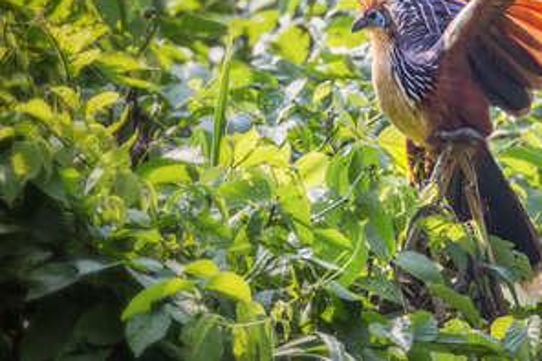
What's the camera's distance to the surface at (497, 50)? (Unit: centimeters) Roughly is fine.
200 cm

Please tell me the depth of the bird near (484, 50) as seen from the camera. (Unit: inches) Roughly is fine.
79 in

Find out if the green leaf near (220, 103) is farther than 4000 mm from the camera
no

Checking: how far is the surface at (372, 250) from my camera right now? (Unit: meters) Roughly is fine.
1.88 m

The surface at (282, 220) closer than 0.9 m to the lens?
no

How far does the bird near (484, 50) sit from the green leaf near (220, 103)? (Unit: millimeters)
440 mm

